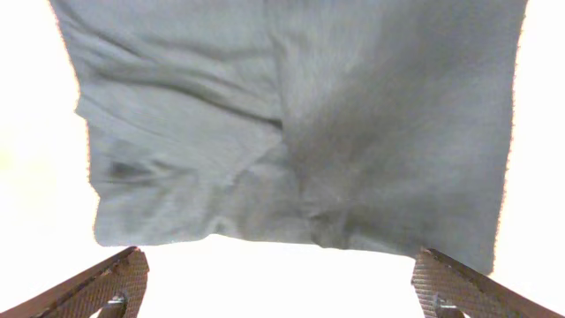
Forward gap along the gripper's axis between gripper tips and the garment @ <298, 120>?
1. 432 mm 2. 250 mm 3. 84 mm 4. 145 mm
4
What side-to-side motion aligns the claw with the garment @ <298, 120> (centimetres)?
1.4 cm right
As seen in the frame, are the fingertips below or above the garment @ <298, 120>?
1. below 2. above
1
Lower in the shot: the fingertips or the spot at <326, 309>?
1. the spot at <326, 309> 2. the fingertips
1
